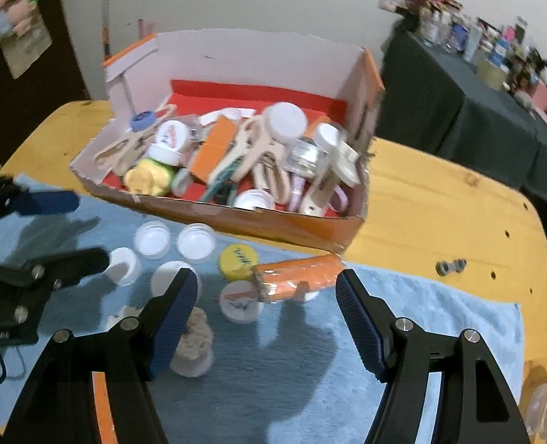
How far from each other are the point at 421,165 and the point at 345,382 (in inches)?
10.59

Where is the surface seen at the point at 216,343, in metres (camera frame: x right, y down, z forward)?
(-0.039, 0.086, 0.160)

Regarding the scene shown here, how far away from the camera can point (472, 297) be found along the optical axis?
17.7cm

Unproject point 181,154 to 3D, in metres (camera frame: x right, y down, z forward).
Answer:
(-0.080, -0.058, 0.204)

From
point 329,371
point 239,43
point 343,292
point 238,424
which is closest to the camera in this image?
point 343,292

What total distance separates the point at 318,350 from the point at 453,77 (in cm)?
61.5

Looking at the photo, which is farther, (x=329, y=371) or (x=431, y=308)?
(x=431, y=308)

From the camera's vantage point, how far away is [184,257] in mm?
187

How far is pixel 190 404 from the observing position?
133 mm

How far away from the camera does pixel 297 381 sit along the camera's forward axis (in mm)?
148

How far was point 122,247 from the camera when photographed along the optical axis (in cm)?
19.4

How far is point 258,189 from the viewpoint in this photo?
211 millimetres

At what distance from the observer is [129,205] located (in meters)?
0.212

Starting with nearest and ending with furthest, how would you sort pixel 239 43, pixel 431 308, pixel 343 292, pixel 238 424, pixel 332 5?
pixel 343 292 → pixel 238 424 → pixel 431 308 → pixel 239 43 → pixel 332 5

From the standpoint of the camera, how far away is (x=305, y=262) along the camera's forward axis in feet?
0.572

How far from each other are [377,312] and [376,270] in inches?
4.92

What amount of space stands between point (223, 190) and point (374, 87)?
0.154 metres

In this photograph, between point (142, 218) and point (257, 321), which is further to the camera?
point (142, 218)

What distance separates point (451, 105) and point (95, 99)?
1.918 metres

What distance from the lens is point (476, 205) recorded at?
25.1 cm

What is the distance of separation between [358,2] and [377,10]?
82 mm

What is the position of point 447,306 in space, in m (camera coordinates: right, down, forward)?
(0.153, 0.076, 0.175)

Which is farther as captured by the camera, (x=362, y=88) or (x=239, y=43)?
(x=239, y=43)
